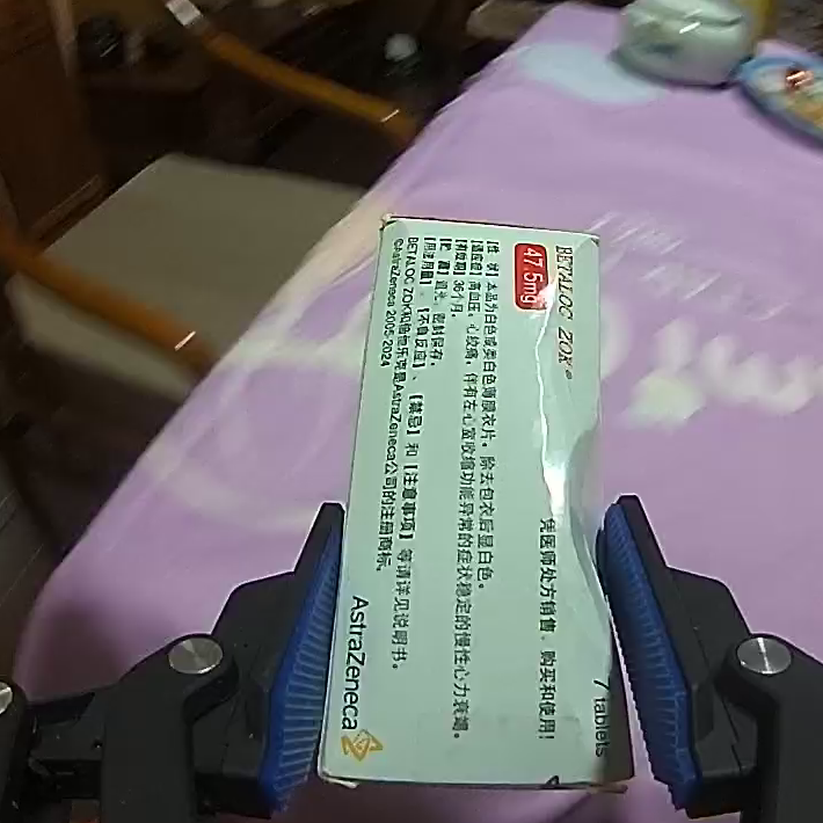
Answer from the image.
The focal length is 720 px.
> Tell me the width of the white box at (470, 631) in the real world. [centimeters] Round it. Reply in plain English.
Width-wise, the white box at (470, 631) comes in at 4 cm.
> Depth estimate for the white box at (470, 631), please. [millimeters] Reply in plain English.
Measured from the camera, the white box at (470, 631) is 96 mm away.
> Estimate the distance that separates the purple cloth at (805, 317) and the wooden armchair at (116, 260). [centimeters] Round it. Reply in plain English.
In the real scene, the purple cloth at (805, 317) and the wooden armchair at (116, 260) are separated by 79 cm, point to point.
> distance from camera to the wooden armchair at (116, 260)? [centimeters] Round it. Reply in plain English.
The wooden armchair at (116, 260) is at a depth of 82 cm.
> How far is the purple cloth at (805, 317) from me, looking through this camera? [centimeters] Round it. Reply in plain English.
The distance between the lens and the purple cloth at (805, 317) is 40 cm.
